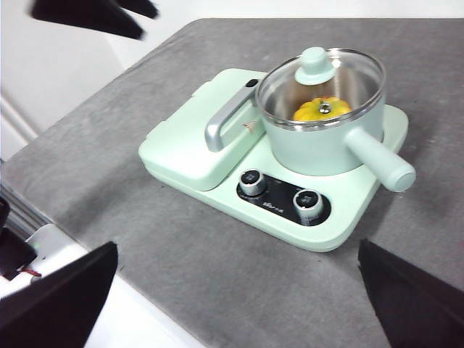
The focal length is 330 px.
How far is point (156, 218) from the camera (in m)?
0.534
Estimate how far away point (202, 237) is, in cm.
48.1
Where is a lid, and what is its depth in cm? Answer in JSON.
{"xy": [324, 76], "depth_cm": 39.0}
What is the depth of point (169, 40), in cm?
104.9
